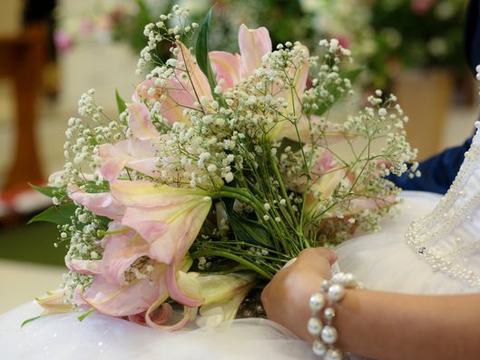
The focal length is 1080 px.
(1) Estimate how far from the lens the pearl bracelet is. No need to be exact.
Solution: 82 centimeters
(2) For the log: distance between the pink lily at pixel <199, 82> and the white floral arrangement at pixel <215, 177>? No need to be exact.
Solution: 9 centimeters
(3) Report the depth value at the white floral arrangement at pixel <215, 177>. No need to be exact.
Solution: 92 centimeters
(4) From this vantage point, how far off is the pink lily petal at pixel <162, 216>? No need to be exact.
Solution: 87 centimeters
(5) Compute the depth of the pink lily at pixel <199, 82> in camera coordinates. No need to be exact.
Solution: 94 centimeters
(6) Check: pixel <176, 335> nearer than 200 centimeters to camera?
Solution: yes
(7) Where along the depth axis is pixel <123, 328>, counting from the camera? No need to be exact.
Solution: 92 centimeters
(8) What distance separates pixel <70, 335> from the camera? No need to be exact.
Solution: 93 centimeters
